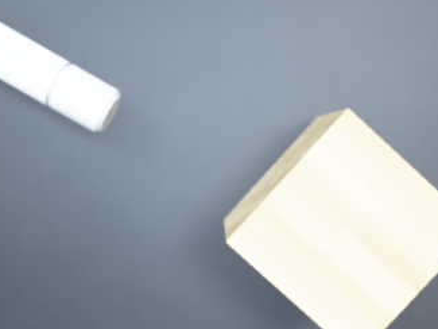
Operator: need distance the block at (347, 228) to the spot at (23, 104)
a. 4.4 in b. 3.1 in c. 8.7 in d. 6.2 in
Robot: b
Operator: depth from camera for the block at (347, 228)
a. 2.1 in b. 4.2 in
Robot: b
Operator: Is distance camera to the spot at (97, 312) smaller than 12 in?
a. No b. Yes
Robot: b
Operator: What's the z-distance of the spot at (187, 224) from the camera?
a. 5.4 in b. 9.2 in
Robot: a
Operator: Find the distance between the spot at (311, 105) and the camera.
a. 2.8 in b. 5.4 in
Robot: b
